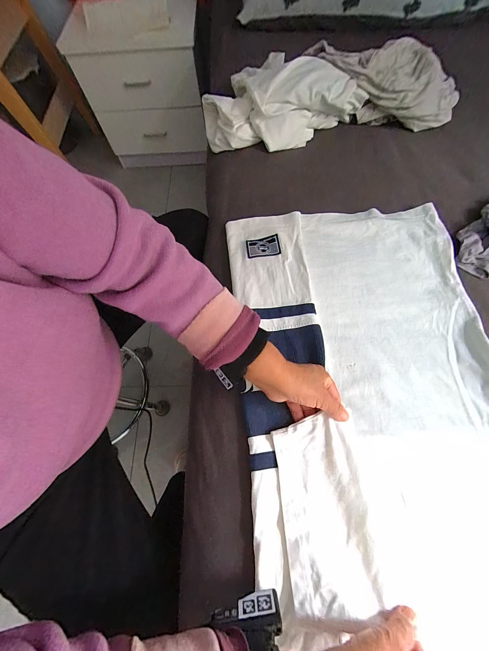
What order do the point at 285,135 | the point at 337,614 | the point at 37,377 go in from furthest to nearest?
the point at 285,135, the point at 337,614, the point at 37,377

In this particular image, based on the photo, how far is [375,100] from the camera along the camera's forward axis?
0.576m

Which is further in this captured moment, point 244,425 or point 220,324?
point 244,425

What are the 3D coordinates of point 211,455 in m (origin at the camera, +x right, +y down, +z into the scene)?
(-0.050, 0.193, 0.380)

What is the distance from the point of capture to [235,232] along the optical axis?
511 mm

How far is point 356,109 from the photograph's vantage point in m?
0.588

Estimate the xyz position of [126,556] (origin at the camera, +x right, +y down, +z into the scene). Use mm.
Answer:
(-169, 332, 369)

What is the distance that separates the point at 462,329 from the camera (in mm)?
413

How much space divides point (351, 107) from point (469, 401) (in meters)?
0.643

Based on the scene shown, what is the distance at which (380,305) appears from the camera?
1.425 ft

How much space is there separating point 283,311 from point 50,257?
0.318 m

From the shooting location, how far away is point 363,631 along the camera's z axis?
0.242 metres

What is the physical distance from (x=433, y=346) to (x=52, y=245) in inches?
19.63

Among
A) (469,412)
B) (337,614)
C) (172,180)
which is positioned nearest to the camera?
(337,614)

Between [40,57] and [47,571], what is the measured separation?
180.3cm

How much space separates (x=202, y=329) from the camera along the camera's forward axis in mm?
279

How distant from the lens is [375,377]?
38.6cm

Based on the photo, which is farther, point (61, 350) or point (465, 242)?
point (465, 242)

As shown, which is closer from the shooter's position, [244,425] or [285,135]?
[244,425]

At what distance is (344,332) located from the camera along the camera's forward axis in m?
0.418

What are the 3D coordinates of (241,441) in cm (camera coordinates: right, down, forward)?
(-0.4, 16.4, 36.4)

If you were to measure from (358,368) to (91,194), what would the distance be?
0.393 meters

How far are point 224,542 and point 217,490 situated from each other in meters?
0.056
